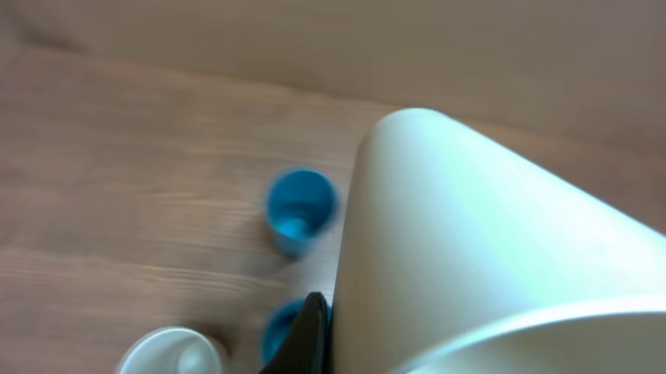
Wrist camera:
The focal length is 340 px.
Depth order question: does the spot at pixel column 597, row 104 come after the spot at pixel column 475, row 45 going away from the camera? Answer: Yes.
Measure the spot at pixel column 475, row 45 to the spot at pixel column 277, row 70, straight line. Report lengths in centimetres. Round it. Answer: About 35 cm.
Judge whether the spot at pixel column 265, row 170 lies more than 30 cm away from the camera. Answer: Yes.
